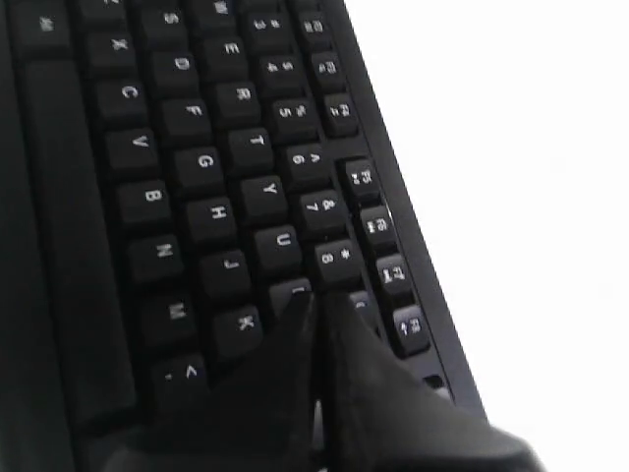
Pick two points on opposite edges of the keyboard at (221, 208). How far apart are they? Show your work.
Real span ~ 12.5 cm
Edge pixels: (38, 237), (402, 181)
Span in pixels = sqrt((402 - 38)**2 + (237 - 181)**2) = 368 px
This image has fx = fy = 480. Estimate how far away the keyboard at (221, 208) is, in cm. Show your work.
Distance = focal length * real span / span in pixels = 480 * 12.5 / 368 = 16.3 cm
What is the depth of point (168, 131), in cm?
16.3
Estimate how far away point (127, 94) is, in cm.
16.3
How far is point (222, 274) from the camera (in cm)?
15.5
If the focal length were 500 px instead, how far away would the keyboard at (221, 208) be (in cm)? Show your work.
Distance = focal length * real span / span in pixels = 500 * 12.5 / 368 = 17.0 cm
